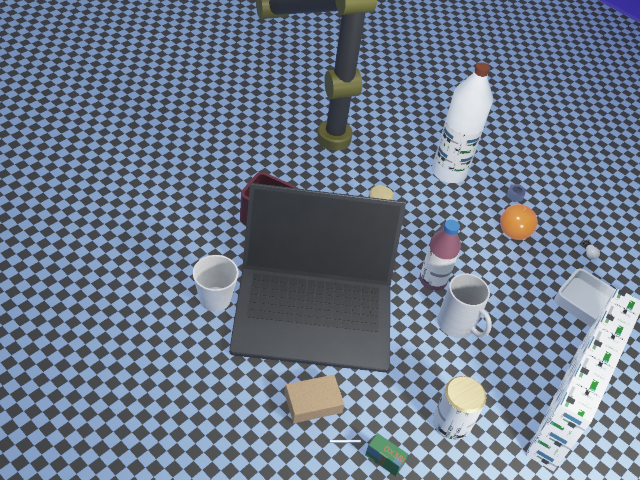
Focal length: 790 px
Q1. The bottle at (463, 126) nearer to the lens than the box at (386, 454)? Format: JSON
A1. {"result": false}

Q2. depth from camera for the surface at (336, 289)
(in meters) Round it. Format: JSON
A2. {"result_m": 1.6}

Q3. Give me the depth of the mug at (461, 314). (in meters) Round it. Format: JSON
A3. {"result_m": 1.6}

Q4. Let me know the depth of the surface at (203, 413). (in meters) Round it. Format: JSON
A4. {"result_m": 1.4}

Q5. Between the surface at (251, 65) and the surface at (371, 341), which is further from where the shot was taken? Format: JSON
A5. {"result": "surface at (251, 65)"}

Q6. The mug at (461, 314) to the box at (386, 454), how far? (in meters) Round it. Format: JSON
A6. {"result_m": 0.3}

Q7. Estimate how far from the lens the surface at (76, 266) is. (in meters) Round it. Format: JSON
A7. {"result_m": 1.6}

